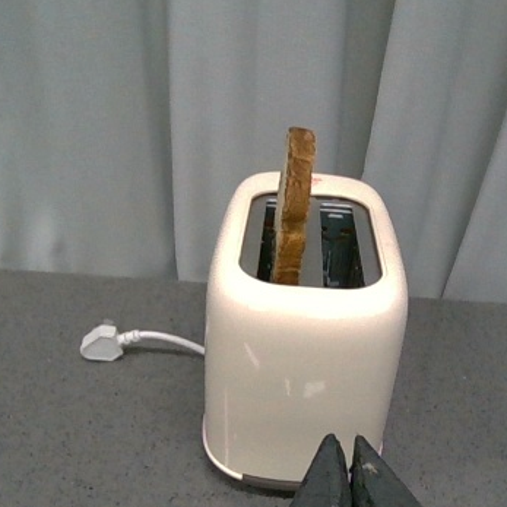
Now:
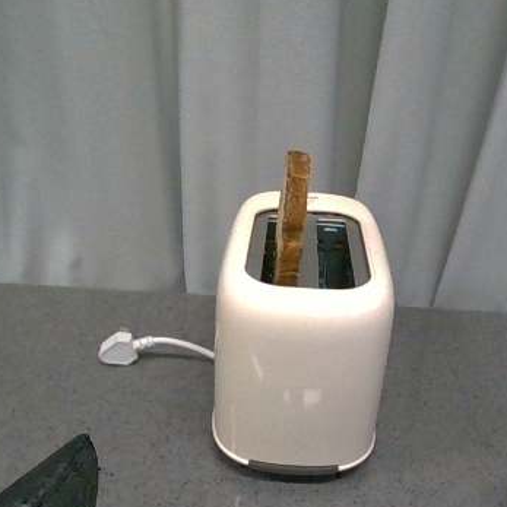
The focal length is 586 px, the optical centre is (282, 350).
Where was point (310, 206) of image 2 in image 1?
[314, 190]
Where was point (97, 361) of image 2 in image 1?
[78, 357]
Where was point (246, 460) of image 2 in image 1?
[239, 475]
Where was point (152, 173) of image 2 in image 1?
[140, 150]
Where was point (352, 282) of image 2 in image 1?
[361, 279]
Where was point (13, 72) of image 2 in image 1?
out of view
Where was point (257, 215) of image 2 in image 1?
[254, 199]
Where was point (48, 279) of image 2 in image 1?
[29, 264]
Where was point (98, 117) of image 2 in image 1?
[79, 87]
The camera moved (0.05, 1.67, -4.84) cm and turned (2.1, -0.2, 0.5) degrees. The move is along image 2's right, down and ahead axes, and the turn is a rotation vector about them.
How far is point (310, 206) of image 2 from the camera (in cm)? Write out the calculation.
In image 1: (314, 190)
Lens distortion: small
Without the rotation = (314, 190) rotated by (-2.1, 0.2, -0.5) degrees = (314, 213)
Disparity in y = 213 - 206 = 7 px, too small to triangulate
Depth by eye ≈ 52.4 cm
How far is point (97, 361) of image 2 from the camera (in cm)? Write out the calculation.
In image 1: (78, 357)
Lens distortion: small
Without the rotation = (78, 357) rotated by (-2.1, 0.2, -0.5) degrees = (80, 380)
Disparity in y = 380 - 361 = 19 px
Pixels from centre = 380 - 350 = 30 px
Depth = (focal length × move down - pixels from centre × move ahead) / disparity = (586 × 1.67 - 30 × (-4.84)) / 19 = (978.62 - (-145.2)) / 19 = 1123.82 / 19 = 59.1 cm
